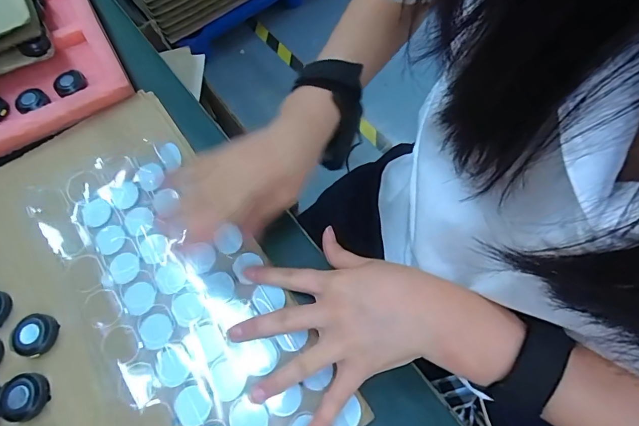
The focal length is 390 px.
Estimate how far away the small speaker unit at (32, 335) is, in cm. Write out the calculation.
Edge pixels: (11, 335), (58, 335)
Actual size ≈ 3.5 cm
Apparent size = 58 − 11 = 47 px
Distance = focal length × actual size / apparent size = 390 × 3.5 / 47 = 29.0 cm
